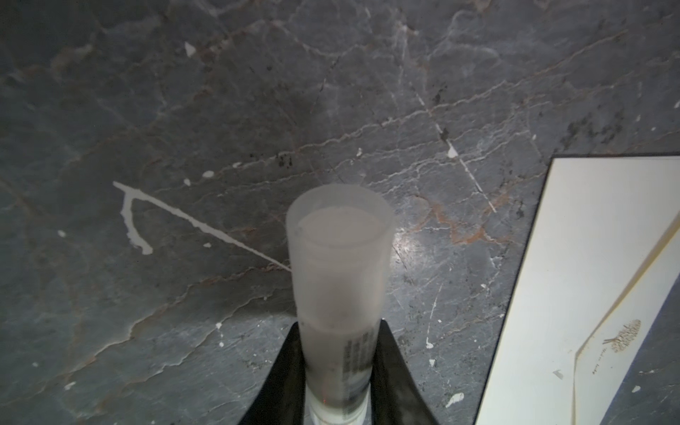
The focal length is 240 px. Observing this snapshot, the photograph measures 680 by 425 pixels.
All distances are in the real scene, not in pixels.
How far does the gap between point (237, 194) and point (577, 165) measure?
0.469ft

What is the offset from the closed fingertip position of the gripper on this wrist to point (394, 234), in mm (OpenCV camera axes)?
(24, -38, 6)

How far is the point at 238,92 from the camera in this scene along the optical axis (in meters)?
0.074

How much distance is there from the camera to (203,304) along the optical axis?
95 millimetres

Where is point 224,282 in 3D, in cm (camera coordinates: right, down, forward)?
(-4.5, 3.0, 9.4)

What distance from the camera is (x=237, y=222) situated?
87 millimetres

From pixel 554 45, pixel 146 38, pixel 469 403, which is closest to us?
pixel 146 38

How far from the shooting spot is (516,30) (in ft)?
0.271

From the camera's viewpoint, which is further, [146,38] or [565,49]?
[565,49]

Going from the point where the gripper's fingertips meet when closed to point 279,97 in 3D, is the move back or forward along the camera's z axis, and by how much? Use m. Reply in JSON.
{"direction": "back", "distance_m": 0.017}

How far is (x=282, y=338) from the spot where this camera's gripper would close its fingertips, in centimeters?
2.9

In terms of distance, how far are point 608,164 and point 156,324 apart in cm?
20.5

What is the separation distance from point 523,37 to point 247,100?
0.322ft

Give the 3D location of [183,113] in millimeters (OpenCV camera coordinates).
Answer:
(-48, -25, 74)

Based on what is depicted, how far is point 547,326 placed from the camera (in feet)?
0.441

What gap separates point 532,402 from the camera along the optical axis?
0.156 m

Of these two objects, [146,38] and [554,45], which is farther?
[554,45]

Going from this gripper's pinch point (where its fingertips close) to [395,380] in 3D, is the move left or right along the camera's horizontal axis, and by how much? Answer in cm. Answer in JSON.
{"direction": "right", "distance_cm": 1.7}

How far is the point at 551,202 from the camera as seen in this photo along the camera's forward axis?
0.356ft

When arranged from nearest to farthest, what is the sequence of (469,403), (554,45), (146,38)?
(146,38) < (554,45) < (469,403)

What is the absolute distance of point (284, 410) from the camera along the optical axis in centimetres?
6.3

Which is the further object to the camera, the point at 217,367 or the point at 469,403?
the point at 469,403

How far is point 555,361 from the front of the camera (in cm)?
14.6

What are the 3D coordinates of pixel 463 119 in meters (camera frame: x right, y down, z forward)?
(0.047, -0.029, 0.089)

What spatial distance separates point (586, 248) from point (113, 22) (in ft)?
0.682

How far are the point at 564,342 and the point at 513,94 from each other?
146 millimetres
